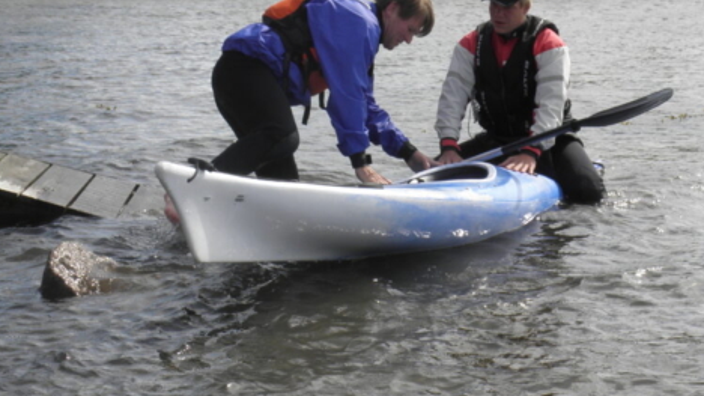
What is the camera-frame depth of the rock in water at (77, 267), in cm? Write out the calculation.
Opposite edges: (43, 268), (115, 268)
Actual size across the view ≈ 32.6 cm
Size in the image = 115 − 43 = 72 px
Focal length ≈ 1020 px
Distance = focal length × actual size / size in the image = 1020 × 32.6 / 72 = 461.8 cm
